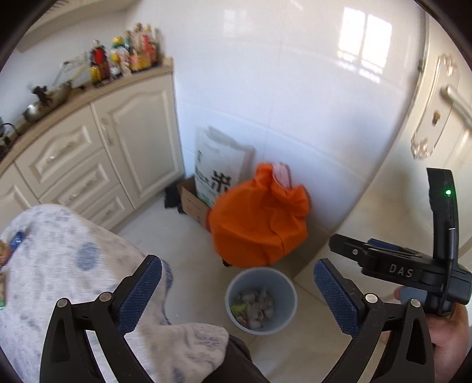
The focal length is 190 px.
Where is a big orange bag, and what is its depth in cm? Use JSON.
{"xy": [256, 222], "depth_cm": 63.5}
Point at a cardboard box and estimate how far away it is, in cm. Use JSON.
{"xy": [195, 208], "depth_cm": 94.1}
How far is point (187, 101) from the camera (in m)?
0.75
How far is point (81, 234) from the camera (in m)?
0.19
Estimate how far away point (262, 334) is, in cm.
48.3
